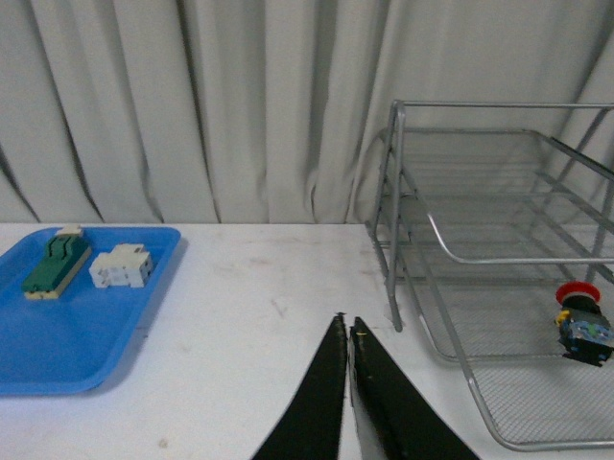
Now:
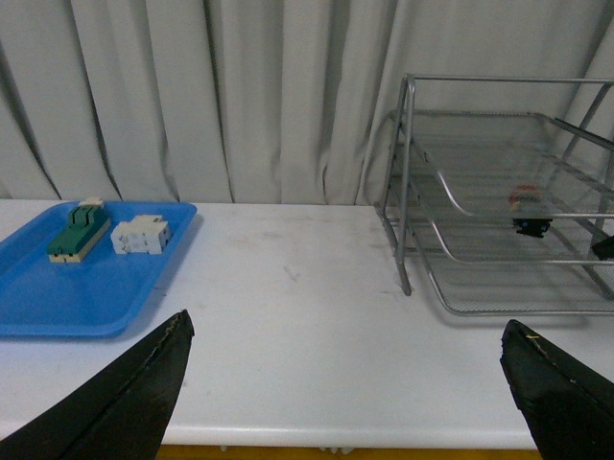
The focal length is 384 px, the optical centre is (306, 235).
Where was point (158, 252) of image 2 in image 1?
[140, 285]
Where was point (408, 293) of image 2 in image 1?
[399, 329]
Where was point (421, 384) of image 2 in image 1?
hidden
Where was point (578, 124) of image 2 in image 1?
[575, 145]
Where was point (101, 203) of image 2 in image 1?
[79, 232]
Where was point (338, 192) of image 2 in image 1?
[327, 210]
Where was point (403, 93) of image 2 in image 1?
[393, 117]
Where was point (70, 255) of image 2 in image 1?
[47, 292]
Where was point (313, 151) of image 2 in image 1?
[300, 172]
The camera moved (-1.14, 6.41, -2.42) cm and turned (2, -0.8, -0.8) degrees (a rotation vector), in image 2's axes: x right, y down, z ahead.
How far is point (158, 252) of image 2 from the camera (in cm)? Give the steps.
Match in image 1: (140, 285)
Lens distortion: small
Without the rotation = (140, 285) rotated by (-2, 0.8, 0.8) degrees = (145, 296)
Parallax in y = 296 − 252 = 44 px
Pixels from centre = 296 − 235 = 61 px
Depth = (focal length × move down − pixels from centre × move ahead) / parallax = (384 × 6.41 − 61 × (-2.42)) / 44 = (2461.44 − (-147.62)) / 44 = 2609.06 / 44 = 59.3 cm
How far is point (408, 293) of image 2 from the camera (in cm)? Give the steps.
Match in image 1: (399, 329)
Lens distortion: small
Without the rotation = (399, 329) rotated by (-2, 0.8, 0.8) degrees = (404, 345)
Parallax in y = 345 − 293 = 52 px
Pixels from centre = 345 − 235 = 110 px
Depth = (focal length × move down − pixels from centre × move ahead) / parallax = (384 × 6.41 − 110 × (-2.42)) / 52 = (2461.44 − (-266.2)) / 52 = 2727.64 / 52 = 52.5 cm
